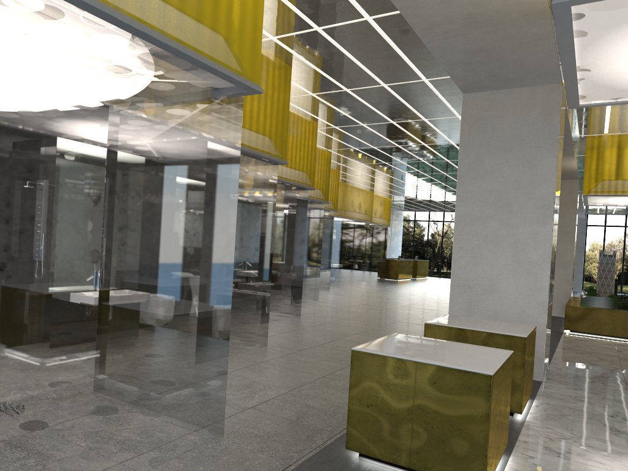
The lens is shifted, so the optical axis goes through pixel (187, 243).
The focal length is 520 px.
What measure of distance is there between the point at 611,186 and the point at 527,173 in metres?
8.02

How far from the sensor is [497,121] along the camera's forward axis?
9.96 metres

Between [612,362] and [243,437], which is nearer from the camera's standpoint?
[243,437]

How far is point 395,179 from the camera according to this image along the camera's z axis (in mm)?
27609

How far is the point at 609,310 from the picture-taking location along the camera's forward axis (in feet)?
50.4

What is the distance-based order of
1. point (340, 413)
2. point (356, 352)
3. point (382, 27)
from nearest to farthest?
point (356, 352)
point (340, 413)
point (382, 27)

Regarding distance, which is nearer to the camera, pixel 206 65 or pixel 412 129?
pixel 206 65

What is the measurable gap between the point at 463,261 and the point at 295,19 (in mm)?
5669

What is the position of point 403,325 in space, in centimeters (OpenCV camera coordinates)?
(639, 241, 1543)

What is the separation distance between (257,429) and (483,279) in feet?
21.1

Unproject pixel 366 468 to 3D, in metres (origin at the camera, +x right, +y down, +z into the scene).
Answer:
(1.78, 2.25, 5.22)

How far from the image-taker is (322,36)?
9279 millimetres

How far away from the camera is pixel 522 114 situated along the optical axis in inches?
383

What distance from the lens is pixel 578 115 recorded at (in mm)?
13289

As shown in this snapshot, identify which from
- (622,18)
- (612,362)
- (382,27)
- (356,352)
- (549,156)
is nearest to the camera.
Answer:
(622,18)

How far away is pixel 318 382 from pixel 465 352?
313 cm

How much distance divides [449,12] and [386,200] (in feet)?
106

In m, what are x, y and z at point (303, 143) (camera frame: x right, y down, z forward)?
(3.37, -2.89, 15.11)

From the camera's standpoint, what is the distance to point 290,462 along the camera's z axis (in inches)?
207

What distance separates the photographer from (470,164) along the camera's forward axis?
10.2 meters

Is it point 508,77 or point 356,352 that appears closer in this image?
point 356,352

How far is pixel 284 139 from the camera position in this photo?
10.9 metres

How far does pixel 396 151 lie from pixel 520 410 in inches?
559
